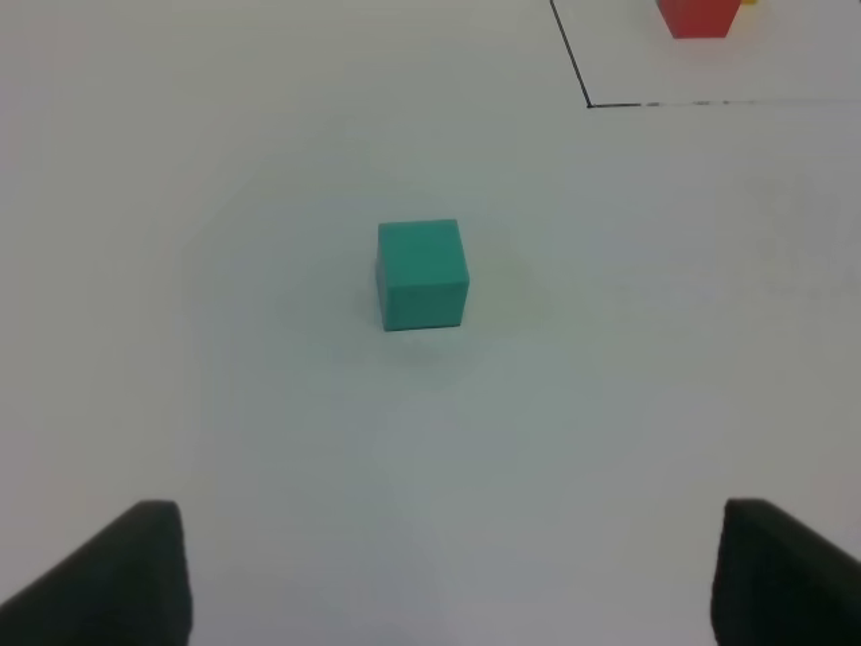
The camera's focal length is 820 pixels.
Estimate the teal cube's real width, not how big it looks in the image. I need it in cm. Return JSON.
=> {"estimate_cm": 4.0}
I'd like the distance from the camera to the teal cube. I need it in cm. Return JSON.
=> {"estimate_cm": 34.3}
